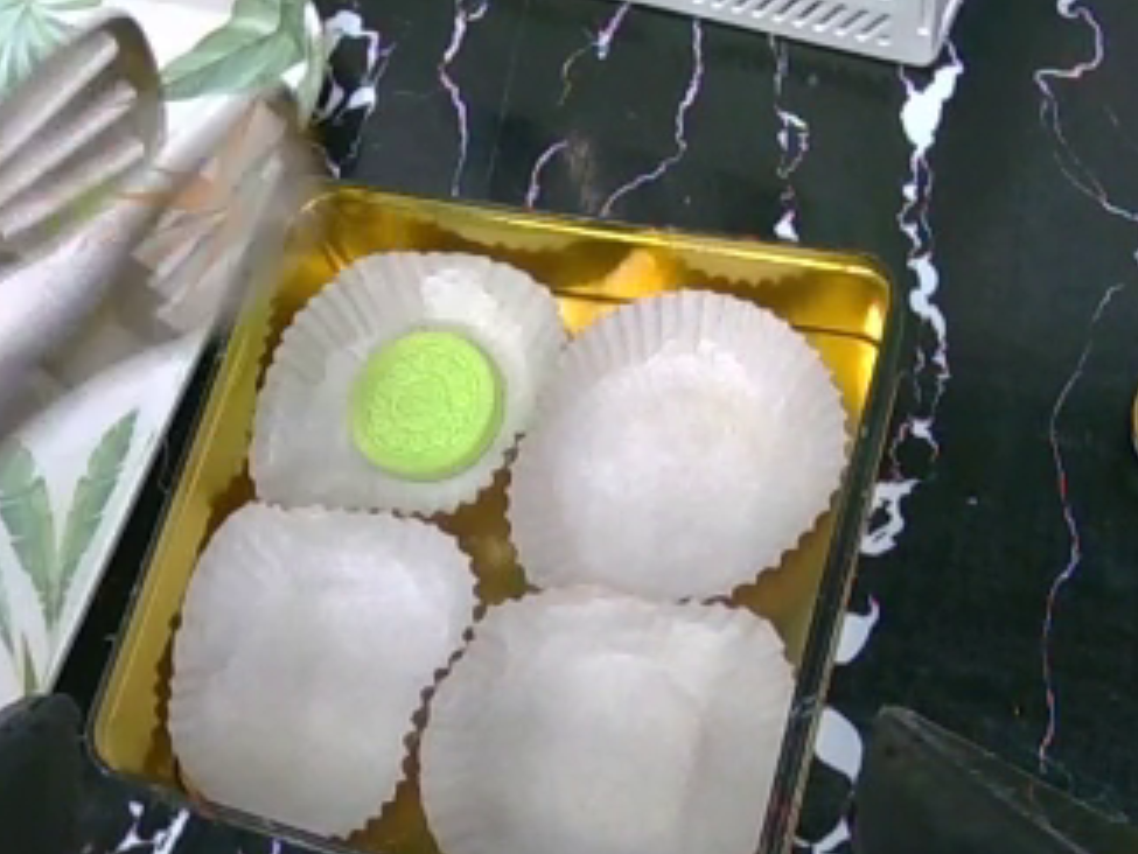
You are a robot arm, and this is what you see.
(1) Cutting the print down the middle and keeping only the right piece, would you still have most of the gold tin near column 835, row 582?
Solution: yes
(2) If the camera wanted to lean toward the gold tin near column 835, row 582, which way would it lean, left or right?
Solution: right
